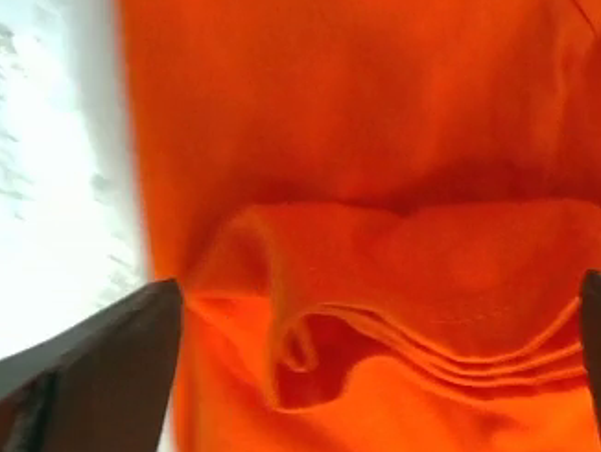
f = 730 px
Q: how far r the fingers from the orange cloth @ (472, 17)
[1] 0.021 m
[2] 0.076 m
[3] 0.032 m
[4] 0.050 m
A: 2
